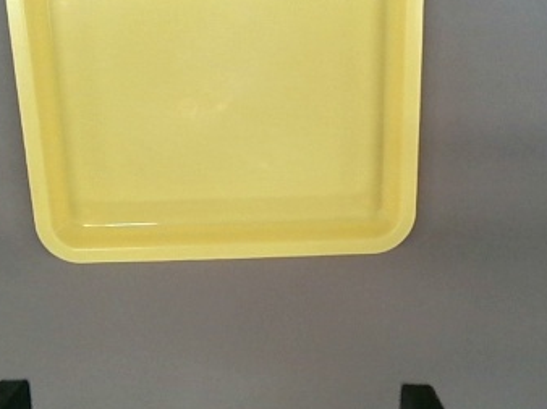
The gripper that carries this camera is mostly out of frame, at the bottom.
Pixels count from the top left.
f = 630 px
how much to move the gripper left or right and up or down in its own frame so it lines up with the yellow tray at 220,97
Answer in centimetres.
2.3 left and 8.0 up

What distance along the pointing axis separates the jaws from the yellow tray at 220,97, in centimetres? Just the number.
39.2

